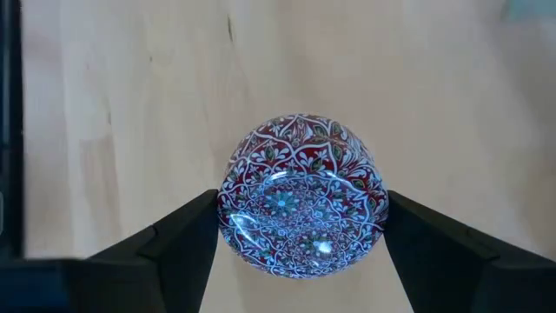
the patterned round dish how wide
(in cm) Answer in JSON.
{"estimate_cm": 5.9}
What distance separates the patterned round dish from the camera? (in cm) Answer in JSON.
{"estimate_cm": 9.5}
